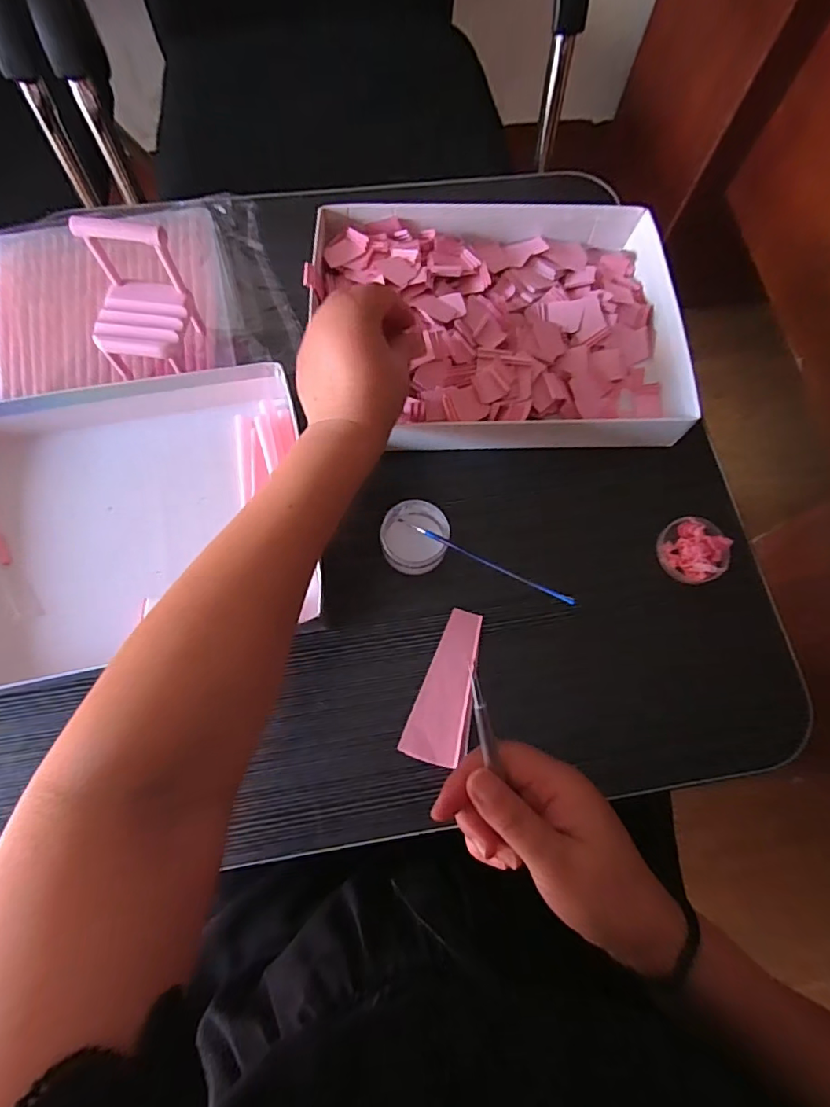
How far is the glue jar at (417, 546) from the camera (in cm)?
38.8
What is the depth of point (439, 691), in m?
0.368
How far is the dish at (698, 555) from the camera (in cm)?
39.8
